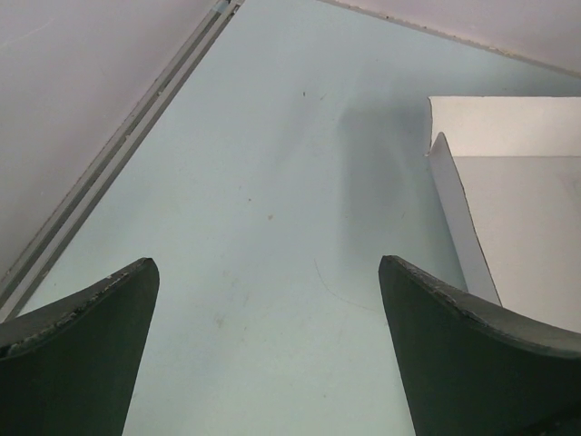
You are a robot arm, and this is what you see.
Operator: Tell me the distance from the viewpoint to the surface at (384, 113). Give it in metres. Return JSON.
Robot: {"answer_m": 0.474}
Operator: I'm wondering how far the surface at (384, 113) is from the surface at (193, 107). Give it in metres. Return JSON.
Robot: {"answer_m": 0.228}
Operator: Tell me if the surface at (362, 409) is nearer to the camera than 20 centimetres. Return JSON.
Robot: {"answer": false}
